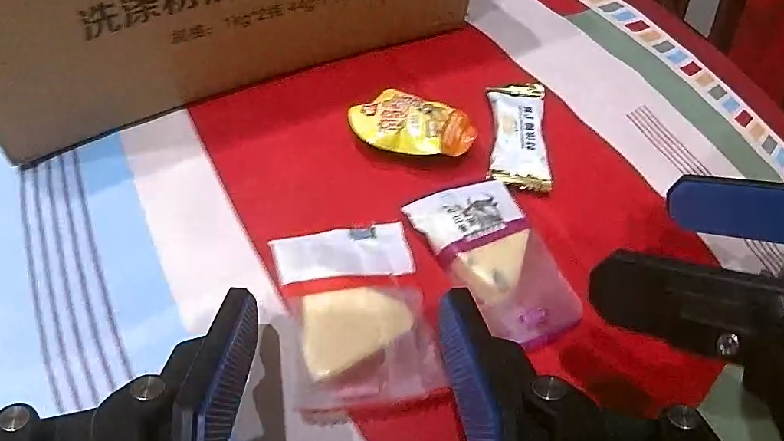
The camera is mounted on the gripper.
Q1. Reading this photo left to right like a line of text, which comes first, the yellow wedge or the purple-edged wedge packet at 488,257?
A1. The yellow wedge.

Q2. If a wiper moved rightward across the whole photo, which would it pass later, the purple-edged wedge packet at 488,257 or the yellow wedge?
A2. The purple-edged wedge packet.

